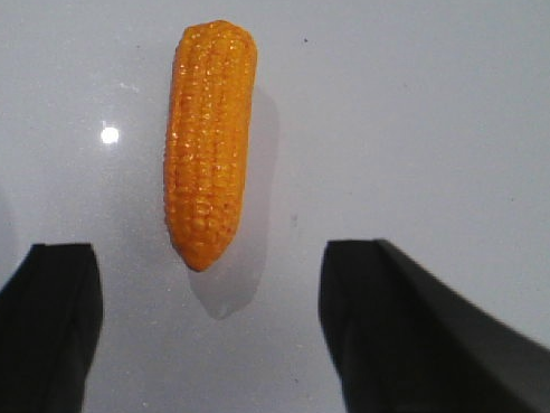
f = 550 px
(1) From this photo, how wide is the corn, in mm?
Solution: approximately 40 millimetres
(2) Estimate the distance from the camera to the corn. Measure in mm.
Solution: approximately 288 millimetres
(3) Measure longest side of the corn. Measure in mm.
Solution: approximately 133 millimetres
